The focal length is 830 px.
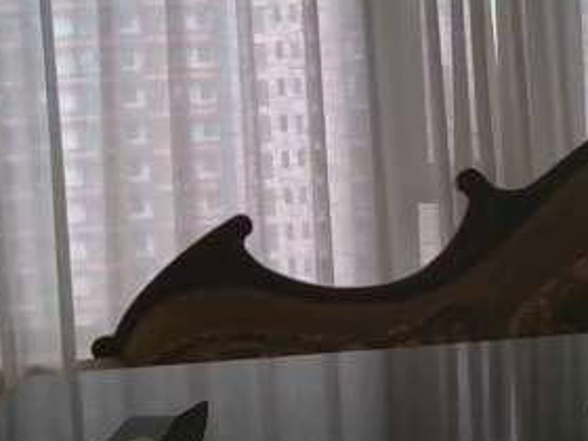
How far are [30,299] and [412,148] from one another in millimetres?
1208

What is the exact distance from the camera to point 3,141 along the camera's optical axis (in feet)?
8.016

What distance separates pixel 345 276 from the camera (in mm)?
2475

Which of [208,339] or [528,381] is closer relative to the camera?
[528,381]

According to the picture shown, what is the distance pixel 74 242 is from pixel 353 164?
0.848 metres

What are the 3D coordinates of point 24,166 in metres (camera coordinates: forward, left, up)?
(2.447, 0.773, 0.154)

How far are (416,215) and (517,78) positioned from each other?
20.79 inches

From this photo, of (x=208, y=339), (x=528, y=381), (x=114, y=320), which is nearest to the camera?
(x=528, y=381)

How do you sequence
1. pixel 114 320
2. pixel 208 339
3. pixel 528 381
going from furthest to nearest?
pixel 114 320 > pixel 208 339 > pixel 528 381

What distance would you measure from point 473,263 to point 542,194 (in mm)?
233

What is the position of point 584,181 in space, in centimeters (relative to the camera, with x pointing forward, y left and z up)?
(191.8, -69.0, 9.2)

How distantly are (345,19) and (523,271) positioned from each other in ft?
3.299

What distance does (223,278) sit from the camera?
1891mm

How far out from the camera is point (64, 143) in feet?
8.035

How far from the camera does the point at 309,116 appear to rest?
8.129 ft

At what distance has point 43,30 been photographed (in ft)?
7.977

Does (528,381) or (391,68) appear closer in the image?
(528,381)

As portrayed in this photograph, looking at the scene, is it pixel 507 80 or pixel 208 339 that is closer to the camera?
pixel 208 339

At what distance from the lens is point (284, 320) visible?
1845 mm

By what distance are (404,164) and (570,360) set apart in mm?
1929

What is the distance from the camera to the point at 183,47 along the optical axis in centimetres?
245.6

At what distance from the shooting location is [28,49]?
244.0 centimetres

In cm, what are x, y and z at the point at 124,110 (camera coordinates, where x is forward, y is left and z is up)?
(245.3, 48.8, 32.1)
